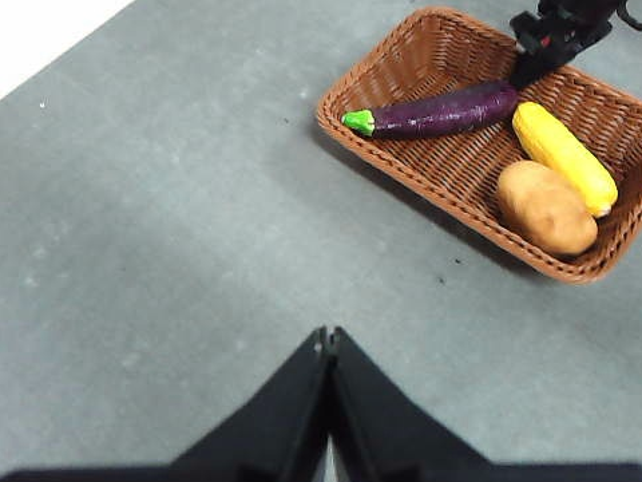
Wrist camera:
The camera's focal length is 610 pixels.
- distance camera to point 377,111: 57.9 cm
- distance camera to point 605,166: 57.8 cm
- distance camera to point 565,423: 47.3 cm
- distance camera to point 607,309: 51.4 cm
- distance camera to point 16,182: 64.8 cm
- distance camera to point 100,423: 50.9 cm
